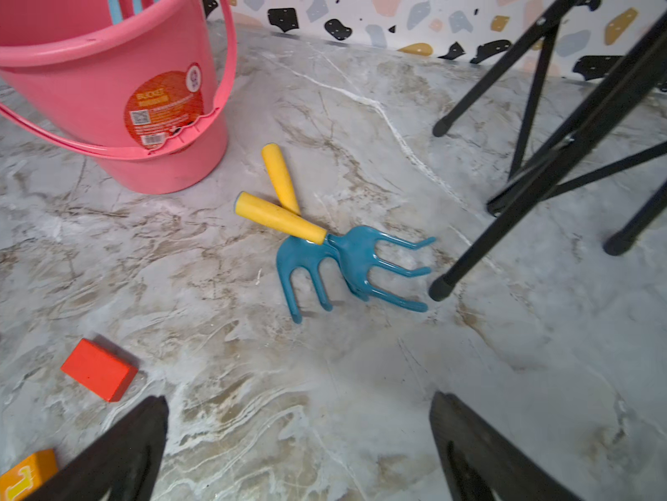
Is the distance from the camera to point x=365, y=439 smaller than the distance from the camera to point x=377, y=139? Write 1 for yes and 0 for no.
1
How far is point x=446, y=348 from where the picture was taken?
27.9 centimetres
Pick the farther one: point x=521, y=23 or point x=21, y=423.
Point x=521, y=23
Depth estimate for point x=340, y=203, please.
33.9 centimetres
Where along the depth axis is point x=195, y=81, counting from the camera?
24.5 centimetres
